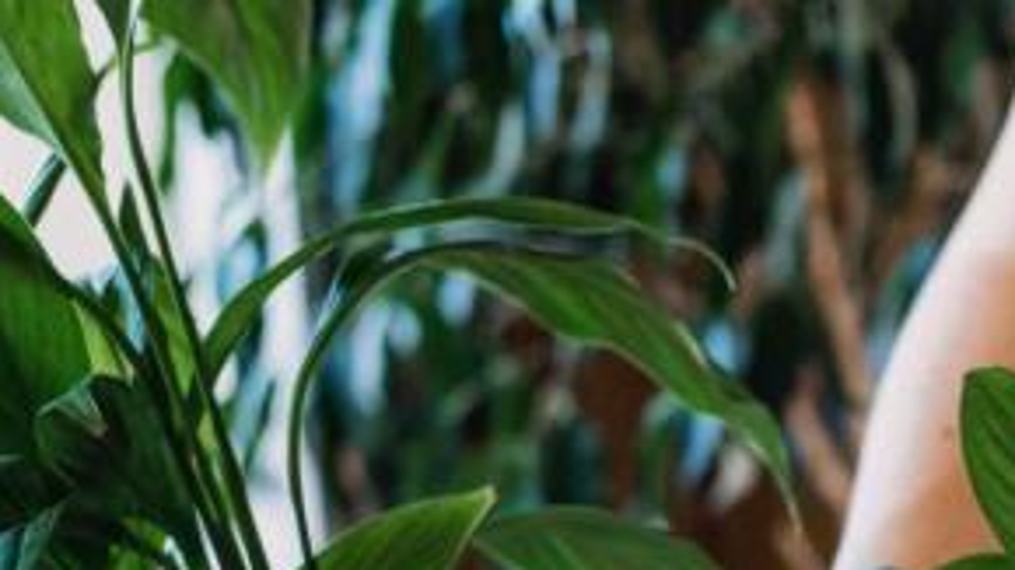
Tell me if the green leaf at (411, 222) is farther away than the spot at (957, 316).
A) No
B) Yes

A

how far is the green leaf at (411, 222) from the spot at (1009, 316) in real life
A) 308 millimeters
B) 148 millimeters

A

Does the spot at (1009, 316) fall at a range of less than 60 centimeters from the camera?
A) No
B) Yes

A

